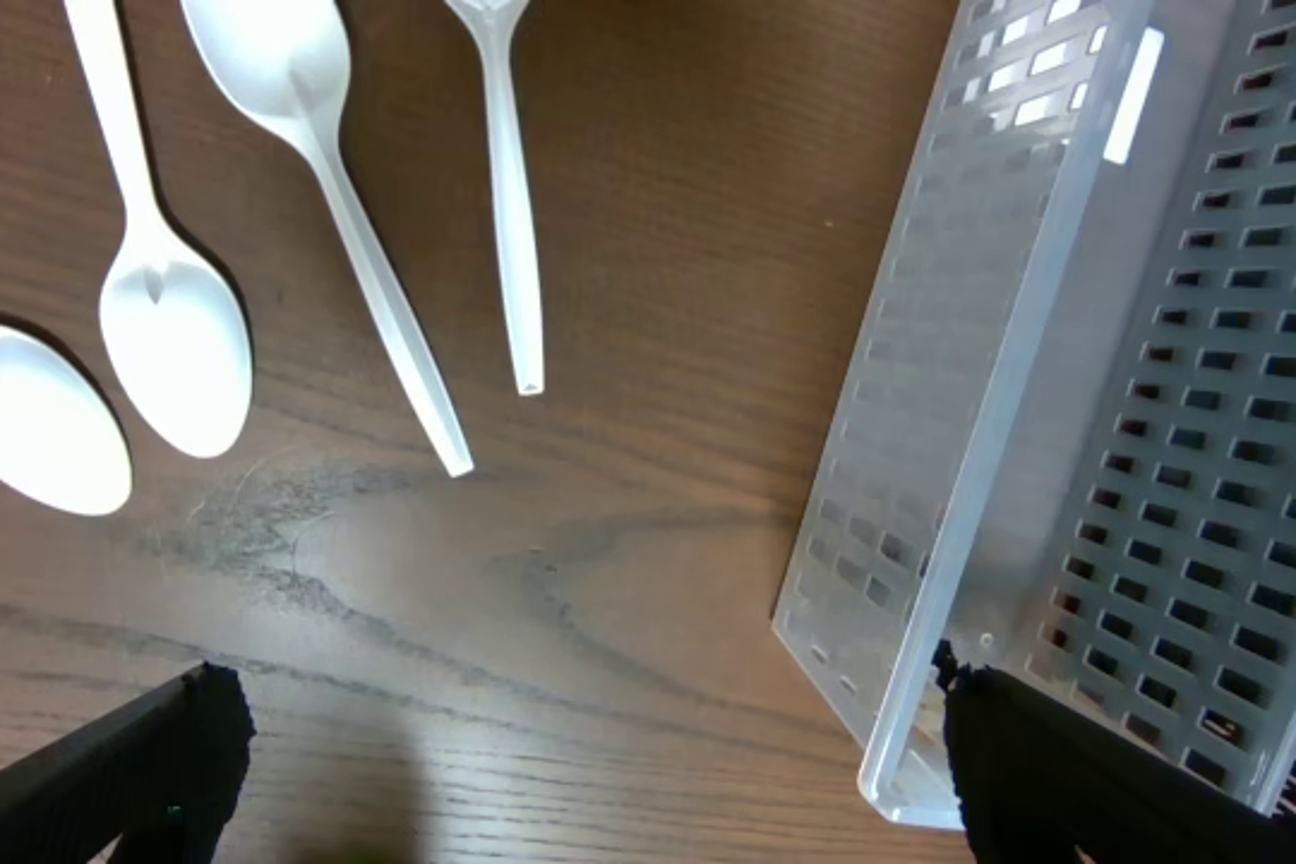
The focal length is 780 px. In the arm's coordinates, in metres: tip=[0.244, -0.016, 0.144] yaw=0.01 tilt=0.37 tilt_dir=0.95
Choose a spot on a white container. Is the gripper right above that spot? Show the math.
White container: at (1081, 502)
Spot straight below the gripper: (473, 459)
Gap right in the image ~ 0.223 m
Gap up in the image ~ -0.021 m
Image right, in the arm's axes = (cos(yaw), sin(yaw)) = (cos(0.01), sin(0.01)) = (1.000, 0.010)
Image up, in the arm's axes = (-sin(yaw), cos(yaw)) = (-0.010, 1.000)
Move = gap right * image right + gap up * image up = 0.223 * (1.000, 0.010) + (-0.021) * (-0.010, 1.000) = (0.223, -0.019) m
New position = tip + move = (0.244, -0.016) + (0.223, -0.019) = (0.467, -0.035) m
Length of the move = sqrt(0.223**2 + (-0.019)**2) = 0.224 m
Lined up (within 0.02 m)? 0.224 >= 0.02, so no
